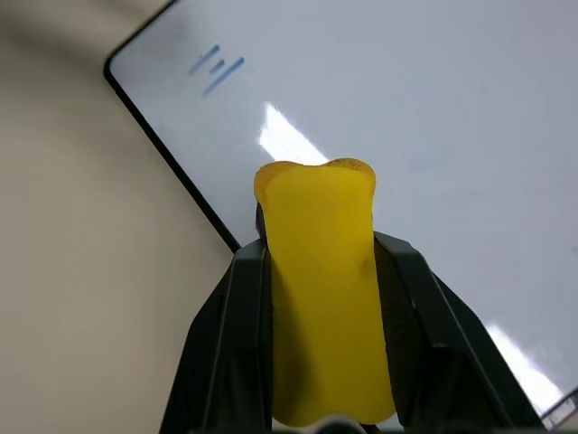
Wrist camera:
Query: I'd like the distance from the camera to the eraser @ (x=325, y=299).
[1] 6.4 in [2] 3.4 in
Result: 2
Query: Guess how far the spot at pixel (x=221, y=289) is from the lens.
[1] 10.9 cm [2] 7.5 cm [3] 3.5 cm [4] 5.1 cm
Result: 2
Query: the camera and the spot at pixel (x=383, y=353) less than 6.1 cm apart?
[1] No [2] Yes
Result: 1
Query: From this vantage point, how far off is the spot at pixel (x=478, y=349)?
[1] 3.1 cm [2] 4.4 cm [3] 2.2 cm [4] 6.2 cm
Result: 4
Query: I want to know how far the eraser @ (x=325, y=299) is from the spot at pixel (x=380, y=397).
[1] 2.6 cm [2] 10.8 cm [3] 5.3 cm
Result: 1
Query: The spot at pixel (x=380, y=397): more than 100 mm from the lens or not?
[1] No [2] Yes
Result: 1
